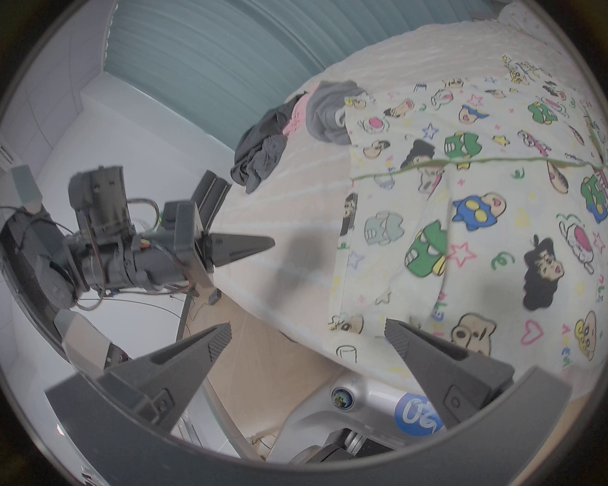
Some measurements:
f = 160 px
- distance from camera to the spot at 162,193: 158.2 centimeters
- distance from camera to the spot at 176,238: 10.6 centimeters
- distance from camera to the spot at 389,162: 19.9 centimeters
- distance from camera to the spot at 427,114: 16.8 centimeters
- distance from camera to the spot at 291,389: 59.1 centimeters
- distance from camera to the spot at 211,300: 138.2 centimeters
